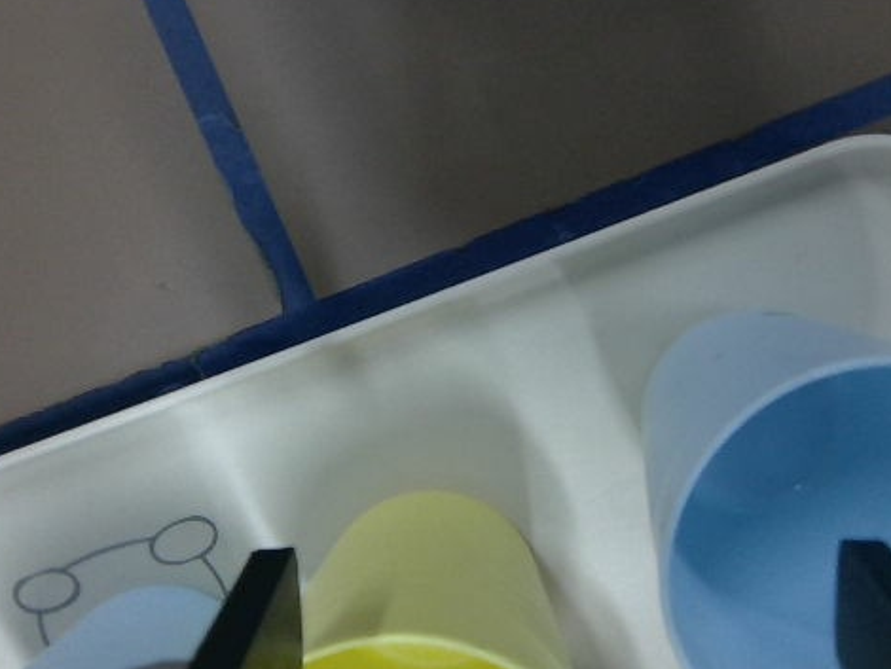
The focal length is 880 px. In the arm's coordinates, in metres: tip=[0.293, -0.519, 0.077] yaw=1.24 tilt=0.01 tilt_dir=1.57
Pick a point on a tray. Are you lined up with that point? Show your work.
Tray: at (495, 387)
Going straight down, the gripper lands at: (540, 434)
Error right in the picture ≈ -0.012 m
Error up in the picture ≈ 0.013 m
Picture right, in the arm's axes = (cos(yaw), sin(yaw)) = (cos(1.24), sin(1.24)) = (0.325, 0.946)
Picture up, in the arm's axes = (-sin(yaw), cos(yaw)) = (-0.946, 0.325)
Move = error right × picture right + error up × picture up = -0.012 × (0.325, 0.946) + 0.013 × (-0.946, 0.325) = (-0.016, -0.007) m
New position = tip + move = (0.293, -0.519) + (-0.016, -0.007) = (0.277, -0.526) m
Distance to move = √((-0.016)² + (-0.007)²) = 0.017 m
Lined up (within 0.02 m)? 0.017 < 0.02, so yes
